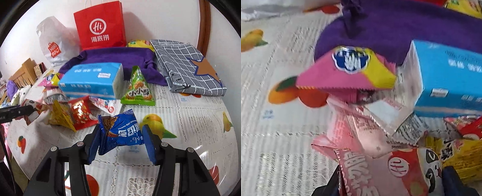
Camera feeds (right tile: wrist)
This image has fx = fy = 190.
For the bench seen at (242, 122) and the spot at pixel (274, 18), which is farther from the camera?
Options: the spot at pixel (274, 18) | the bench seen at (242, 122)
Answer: the spot at pixel (274, 18)
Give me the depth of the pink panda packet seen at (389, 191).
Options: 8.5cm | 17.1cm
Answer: 8.5cm
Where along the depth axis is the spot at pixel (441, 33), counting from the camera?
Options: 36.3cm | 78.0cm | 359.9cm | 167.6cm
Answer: 36.3cm
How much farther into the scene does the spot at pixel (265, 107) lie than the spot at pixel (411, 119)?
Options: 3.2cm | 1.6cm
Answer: 3.2cm
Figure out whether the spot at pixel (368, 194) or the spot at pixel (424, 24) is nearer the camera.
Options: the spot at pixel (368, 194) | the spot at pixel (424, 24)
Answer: the spot at pixel (368, 194)
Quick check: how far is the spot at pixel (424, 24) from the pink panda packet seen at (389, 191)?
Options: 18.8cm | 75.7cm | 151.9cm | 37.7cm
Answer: 37.7cm
